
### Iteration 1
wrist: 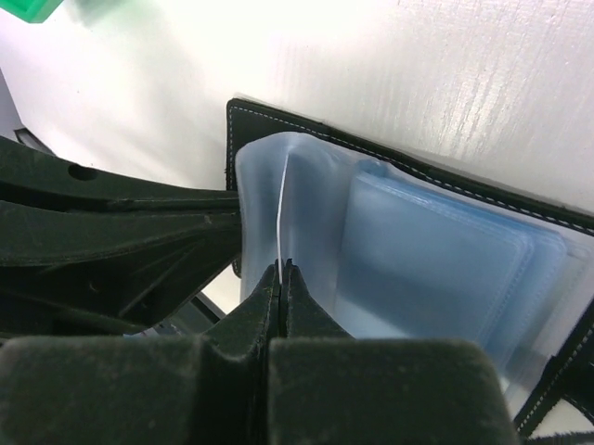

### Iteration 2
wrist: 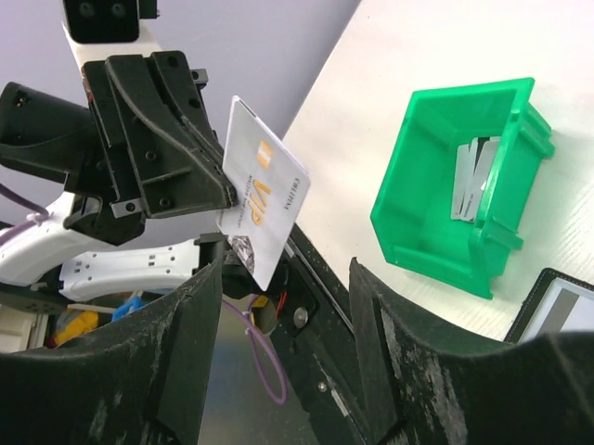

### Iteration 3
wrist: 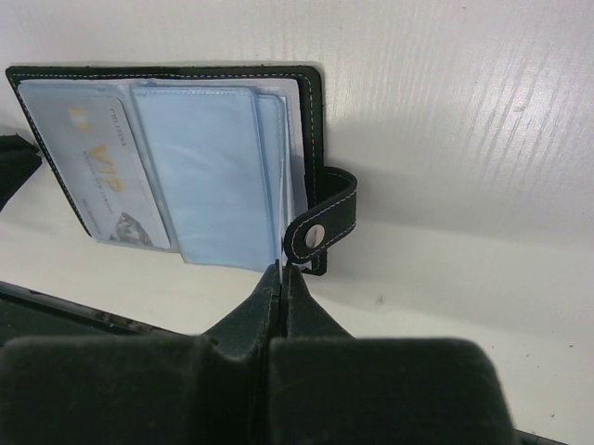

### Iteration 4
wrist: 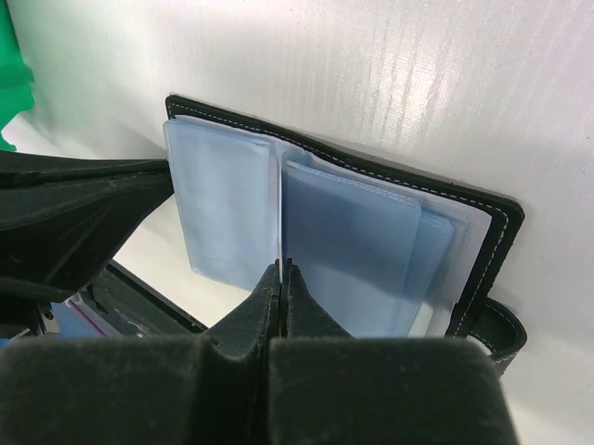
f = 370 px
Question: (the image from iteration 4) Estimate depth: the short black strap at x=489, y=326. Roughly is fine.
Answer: About 13 cm.

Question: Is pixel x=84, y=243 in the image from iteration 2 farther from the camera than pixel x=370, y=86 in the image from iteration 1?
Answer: Yep.

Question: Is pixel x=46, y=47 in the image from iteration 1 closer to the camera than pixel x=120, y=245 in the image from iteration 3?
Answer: Nope.

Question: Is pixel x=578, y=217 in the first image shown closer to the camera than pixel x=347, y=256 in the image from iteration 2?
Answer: Yep.

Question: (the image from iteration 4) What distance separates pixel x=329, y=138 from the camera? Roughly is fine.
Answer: About 13 cm.

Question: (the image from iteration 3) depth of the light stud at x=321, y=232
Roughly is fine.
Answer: About 13 cm.

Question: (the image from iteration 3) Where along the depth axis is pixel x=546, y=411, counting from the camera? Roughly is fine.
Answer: About 21 cm.

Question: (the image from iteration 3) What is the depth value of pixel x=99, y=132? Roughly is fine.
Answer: About 17 cm.

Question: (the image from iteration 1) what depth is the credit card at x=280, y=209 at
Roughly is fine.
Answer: About 14 cm.

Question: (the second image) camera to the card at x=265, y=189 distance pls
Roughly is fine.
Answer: About 16 cm.

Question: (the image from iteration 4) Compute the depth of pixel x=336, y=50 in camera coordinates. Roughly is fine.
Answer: About 12 cm.

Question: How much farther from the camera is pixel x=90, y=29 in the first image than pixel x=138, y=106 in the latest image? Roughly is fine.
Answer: 5 cm.

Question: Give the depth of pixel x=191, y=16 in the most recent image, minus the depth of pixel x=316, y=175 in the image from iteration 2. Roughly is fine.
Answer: -46 cm.

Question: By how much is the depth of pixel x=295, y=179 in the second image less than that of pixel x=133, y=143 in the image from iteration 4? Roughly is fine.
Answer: 7 cm.

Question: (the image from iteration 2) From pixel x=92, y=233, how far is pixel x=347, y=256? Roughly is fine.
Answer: About 31 cm.

